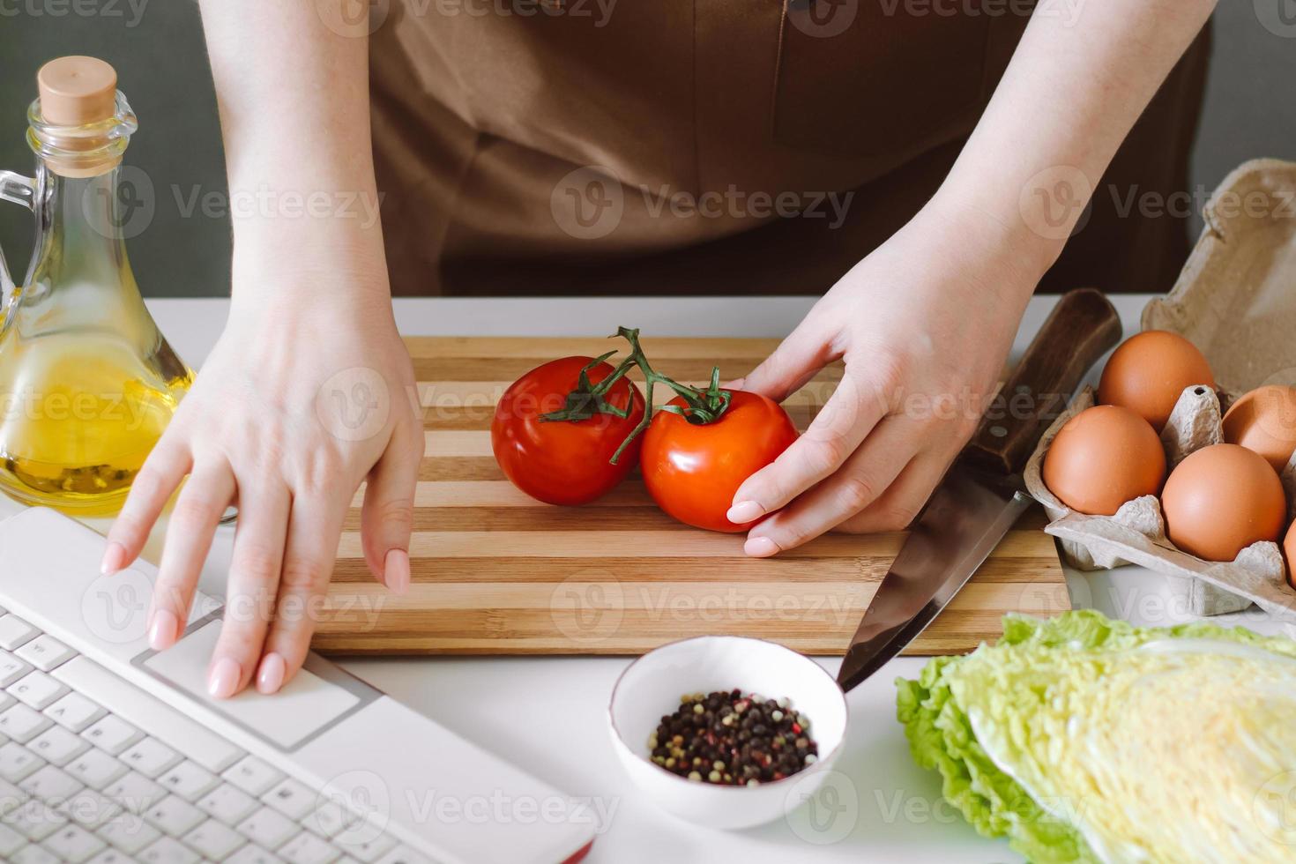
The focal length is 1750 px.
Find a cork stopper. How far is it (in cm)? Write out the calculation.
Pixel: (77, 91)
Edges: (40, 91), (115, 90)
Span in pixels = √((115 - 40)² + (91 - 90)²) = 75 px
Physical span ≈ 2.7 cm
Distance = focal length × physical span / span in pixels = 1750 × 2.7 / 75 = 63.0 cm
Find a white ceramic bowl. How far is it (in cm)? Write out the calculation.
Pixel: (711, 675)
Edges: (608, 719), (844, 726)
Span in pixels = √((844 - 608)² + (726 - 719)²) = 236 px
Physical span ≈ 7.9 cm
Distance = focal length × physical span / span in pixels = 1750 × 7.9 / 236 = 58.6 cm
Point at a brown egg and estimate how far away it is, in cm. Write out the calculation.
Pixel: (1105, 460)
Edges: (1044, 478), (1160, 443)
Span in pixels = √((1160 - 1044)² + (478 - 443)²) = 121 px
Physical span ≈ 4.7 cm
Distance = focal length × physical span / span in pixels = 1750 × 4.7 / 121 = 68.0 cm
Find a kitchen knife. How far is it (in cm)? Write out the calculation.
Pixel: (981, 482)
Edges: (849, 688), (1102, 295)
Span in pixels = √((1102 - 849)² + (688 - 295)²) = 467 px
Physical span ≈ 18.9 cm
Distance = focal length × physical span / span in pixels = 1750 × 18.9 / 467 = 70.8 cm
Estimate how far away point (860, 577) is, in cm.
67.7
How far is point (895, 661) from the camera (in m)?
0.642
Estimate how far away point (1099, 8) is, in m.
0.687
